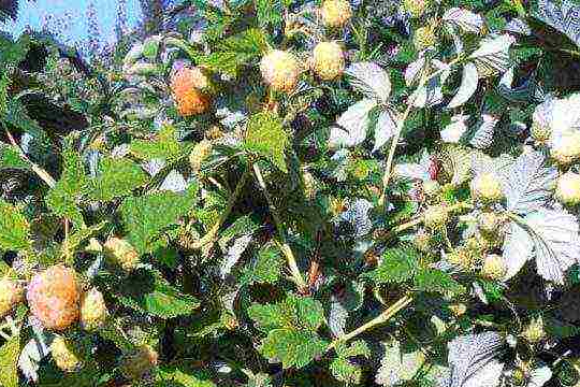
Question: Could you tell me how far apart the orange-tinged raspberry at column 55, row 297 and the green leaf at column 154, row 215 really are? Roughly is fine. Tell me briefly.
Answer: roughly 65 millimetres

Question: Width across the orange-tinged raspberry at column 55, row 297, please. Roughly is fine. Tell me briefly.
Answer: About 20 millimetres.

